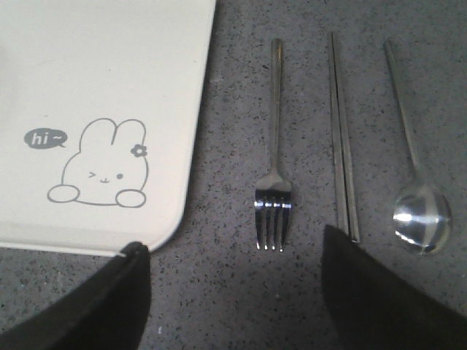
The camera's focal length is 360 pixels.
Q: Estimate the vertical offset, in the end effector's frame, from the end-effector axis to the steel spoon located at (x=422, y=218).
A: Shift 4.5 centimeters down.
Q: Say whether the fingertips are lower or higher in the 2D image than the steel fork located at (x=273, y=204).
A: The fingertips are lower in the 2D image.
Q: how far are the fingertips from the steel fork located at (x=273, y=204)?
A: Looks like 12.7 centimeters.
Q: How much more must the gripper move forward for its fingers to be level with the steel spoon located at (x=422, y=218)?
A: About 11.4 centimeters.
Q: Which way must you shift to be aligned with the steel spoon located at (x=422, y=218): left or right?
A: right
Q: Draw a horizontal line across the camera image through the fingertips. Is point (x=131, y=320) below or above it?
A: In the camera image, point (x=131, y=320) is below the fingertips.
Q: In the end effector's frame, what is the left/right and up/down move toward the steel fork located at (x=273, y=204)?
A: It's 2.4 centimeters right and 3.8 centimeters down.
